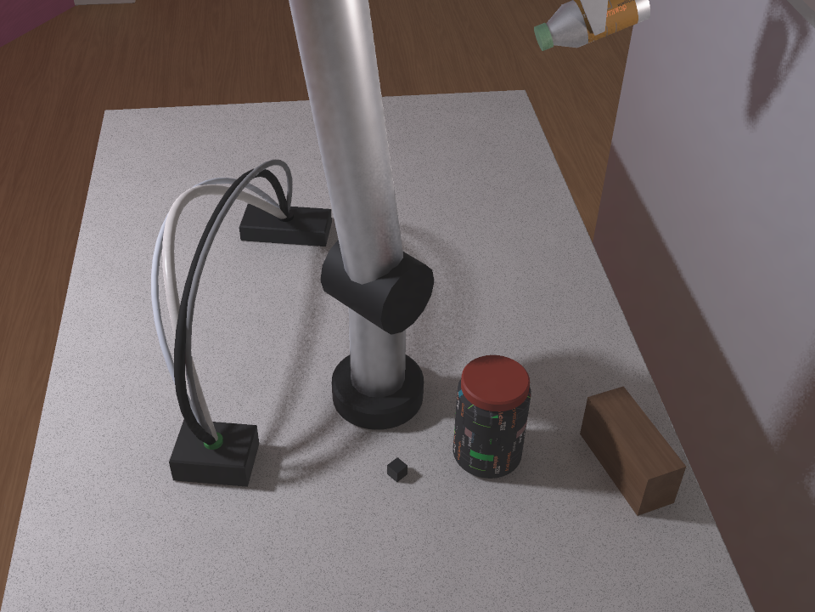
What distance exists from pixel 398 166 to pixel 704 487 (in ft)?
2.36

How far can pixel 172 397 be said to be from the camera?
46.01 inches

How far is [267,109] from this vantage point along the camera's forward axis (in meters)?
1.68

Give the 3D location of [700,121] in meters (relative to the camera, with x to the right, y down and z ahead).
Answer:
(0.448, -0.281, 1.453)

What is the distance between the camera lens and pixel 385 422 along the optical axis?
3.685ft

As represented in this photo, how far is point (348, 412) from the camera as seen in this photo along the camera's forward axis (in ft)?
3.70

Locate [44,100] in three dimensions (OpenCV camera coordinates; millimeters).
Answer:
(-1243, -702, 3257)

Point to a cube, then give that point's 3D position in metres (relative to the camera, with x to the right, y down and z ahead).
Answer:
(396, 469), at (-0.012, 0.184, 1.071)

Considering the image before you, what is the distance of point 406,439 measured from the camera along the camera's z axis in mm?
1126

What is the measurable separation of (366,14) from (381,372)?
0.45 metres

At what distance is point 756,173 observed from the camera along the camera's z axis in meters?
1.29

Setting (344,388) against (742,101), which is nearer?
(344,388)

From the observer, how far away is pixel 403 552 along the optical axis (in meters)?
1.01

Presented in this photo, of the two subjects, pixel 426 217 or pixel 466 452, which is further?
pixel 426 217

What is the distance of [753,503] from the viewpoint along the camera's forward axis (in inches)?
53.91

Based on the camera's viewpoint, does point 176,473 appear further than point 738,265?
No

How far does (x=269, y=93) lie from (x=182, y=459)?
2454 mm

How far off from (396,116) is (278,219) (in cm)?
38.4

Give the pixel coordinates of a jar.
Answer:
[491,416]
